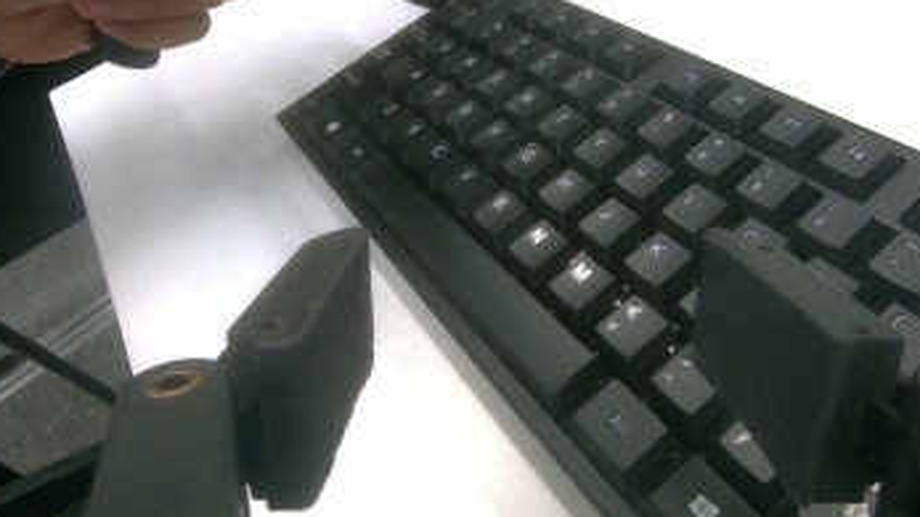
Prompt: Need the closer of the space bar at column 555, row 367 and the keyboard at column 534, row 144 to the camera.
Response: Between the space bar at column 555, row 367 and the keyboard at column 534, row 144, the one closer to the camera is the space bar.

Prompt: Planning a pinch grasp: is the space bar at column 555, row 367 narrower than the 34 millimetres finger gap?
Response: yes

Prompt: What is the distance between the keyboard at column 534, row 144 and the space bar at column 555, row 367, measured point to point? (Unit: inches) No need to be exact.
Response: A string stretched from the keyboard at column 534, row 144 to the space bar at column 555, row 367 would measure 3 inches.

